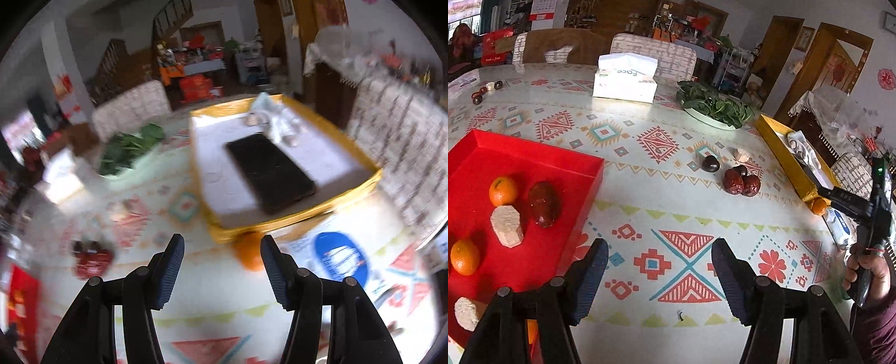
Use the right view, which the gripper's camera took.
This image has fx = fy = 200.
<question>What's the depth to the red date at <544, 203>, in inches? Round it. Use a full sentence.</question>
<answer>The range from the camera to the red date at <544, 203> is 6 inches.</answer>
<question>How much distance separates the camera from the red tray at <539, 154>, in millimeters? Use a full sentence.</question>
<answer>The range from the camera to the red tray at <539, 154> is 203 millimeters.</answer>
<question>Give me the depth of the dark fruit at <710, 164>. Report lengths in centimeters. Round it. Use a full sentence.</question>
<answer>The dark fruit at <710, 164> has a depth from the camera of 30 centimeters.</answer>
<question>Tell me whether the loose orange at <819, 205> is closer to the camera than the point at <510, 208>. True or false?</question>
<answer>False.</answer>
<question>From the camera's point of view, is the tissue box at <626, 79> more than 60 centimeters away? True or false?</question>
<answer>False.</answer>
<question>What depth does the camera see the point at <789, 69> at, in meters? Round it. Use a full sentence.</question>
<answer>The range from the camera to the point at <789, 69> is 2.20 meters.</answer>
